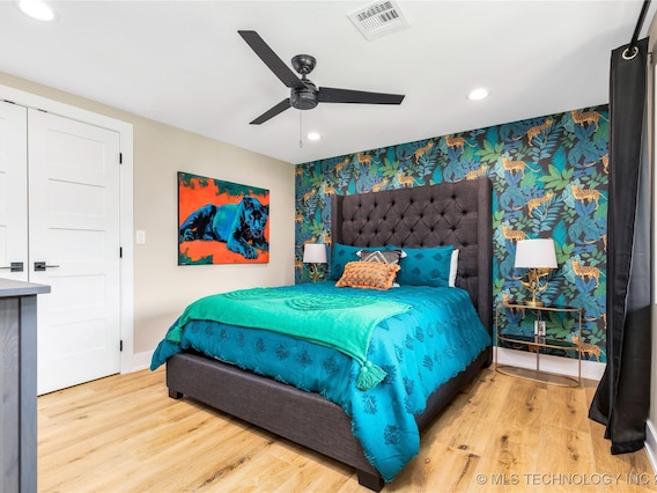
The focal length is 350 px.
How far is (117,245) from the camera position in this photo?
2.96m

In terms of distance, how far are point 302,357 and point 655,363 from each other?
176 cm

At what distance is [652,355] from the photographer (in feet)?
6.04

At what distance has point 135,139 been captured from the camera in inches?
120

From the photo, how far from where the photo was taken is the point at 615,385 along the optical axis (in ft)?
6.25

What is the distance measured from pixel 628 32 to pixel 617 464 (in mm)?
2232

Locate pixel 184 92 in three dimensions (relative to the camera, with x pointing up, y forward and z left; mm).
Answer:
(1155, 2612, 1082)

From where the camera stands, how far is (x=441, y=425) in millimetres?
2143

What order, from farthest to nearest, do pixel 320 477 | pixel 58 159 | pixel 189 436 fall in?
pixel 58 159
pixel 189 436
pixel 320 477

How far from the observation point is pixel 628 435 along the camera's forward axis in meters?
1.86

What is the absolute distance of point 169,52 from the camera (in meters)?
2.10

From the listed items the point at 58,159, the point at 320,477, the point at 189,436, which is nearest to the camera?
the point at 320,477

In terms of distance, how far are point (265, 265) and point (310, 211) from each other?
945 mm

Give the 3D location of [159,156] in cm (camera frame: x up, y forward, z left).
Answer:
(83, 324, 158)

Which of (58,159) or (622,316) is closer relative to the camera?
(622,316)

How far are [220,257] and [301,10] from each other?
8.47 feet

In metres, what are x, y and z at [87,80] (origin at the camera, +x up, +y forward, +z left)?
(1.17, 2.44, 1.70)

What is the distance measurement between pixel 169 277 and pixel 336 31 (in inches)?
100

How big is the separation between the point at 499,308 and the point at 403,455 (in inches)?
85.8

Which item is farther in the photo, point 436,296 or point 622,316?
point 436,296

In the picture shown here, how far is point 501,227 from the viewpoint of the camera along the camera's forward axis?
335 cm

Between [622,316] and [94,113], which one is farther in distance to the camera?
[94,113]

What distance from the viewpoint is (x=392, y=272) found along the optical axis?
3.21 meters
